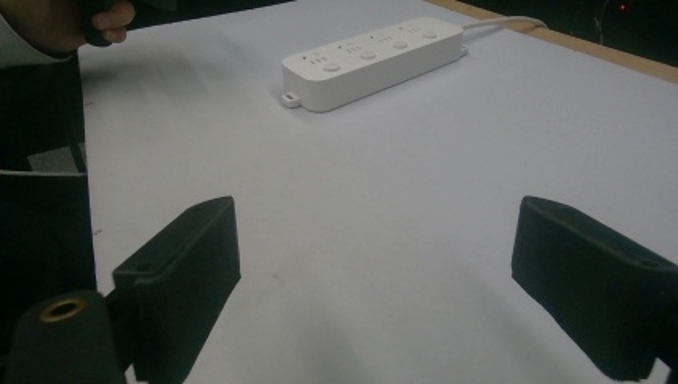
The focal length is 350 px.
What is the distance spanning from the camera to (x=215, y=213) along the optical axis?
3.26 inches

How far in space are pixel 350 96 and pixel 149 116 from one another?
0.189 meters

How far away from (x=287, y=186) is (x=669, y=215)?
0.800ft

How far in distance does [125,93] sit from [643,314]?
423 mm

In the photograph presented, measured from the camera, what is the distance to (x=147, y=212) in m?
0.231

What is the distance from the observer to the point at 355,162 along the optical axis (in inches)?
10.30

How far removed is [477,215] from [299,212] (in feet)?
0.371

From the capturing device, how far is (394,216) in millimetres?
221

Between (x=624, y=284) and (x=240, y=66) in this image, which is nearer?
(x=624, y=284)

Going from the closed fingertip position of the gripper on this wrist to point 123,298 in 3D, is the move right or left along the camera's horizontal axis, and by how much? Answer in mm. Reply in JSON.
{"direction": "left", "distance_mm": 47}

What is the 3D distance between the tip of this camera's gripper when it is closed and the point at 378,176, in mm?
140

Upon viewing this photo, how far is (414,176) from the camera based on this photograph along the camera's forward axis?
0.248 metres

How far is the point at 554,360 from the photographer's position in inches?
6.06

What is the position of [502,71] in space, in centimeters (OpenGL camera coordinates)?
(17.5, 12.8, -36.7)

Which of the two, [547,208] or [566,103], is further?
[566,103]

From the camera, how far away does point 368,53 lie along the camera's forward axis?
334mm

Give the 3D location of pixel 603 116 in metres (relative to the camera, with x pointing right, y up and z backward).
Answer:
(0.229, 0.065, -0.298)

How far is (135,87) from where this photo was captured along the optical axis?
0.368 metres

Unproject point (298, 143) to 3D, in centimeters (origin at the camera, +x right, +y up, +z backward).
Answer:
(-3.3, 3.9, -28.3)

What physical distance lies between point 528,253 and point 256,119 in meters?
0.266

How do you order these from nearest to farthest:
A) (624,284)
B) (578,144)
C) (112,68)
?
(624,284) < (578,144) < (112,68)

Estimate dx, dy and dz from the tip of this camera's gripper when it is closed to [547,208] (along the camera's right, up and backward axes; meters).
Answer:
(0.043, 0.002, 0.027)

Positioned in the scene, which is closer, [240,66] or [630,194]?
[630,194]

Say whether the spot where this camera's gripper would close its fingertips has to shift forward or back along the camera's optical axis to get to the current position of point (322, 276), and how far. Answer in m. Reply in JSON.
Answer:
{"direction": "forward", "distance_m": 0.078}

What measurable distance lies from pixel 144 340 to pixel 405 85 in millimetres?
334

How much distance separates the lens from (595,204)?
223mm

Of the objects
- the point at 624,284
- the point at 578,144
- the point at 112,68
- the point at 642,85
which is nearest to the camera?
the point at 624,284
